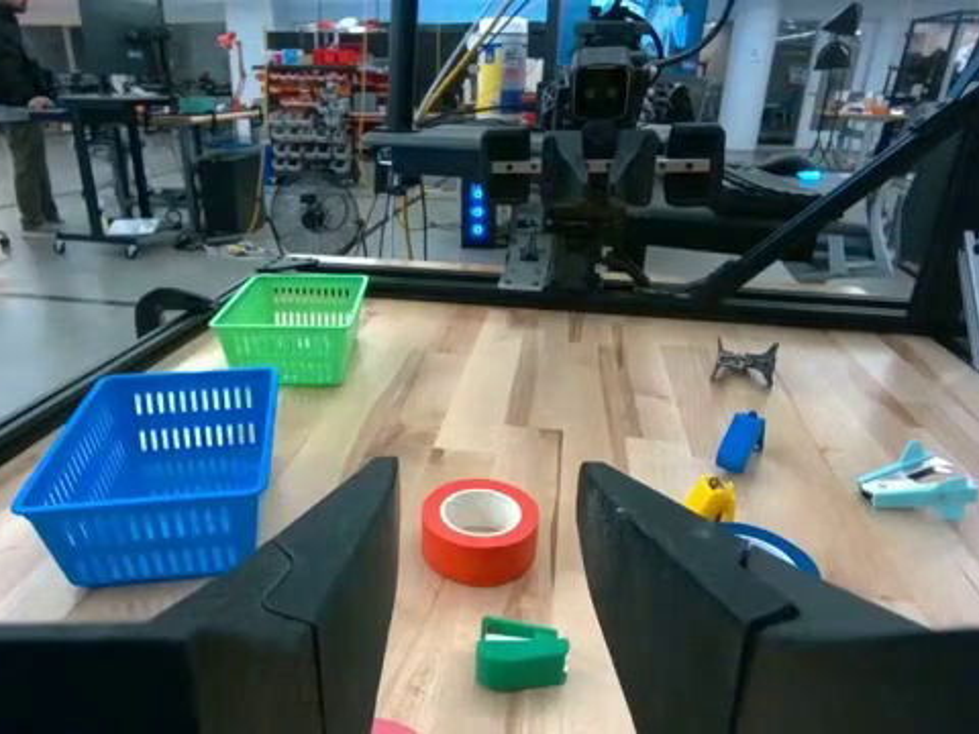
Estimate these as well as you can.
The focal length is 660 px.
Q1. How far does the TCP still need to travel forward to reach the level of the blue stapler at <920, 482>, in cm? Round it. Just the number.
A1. 26

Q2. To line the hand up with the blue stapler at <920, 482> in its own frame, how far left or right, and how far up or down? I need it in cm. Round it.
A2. right 29, then down 14

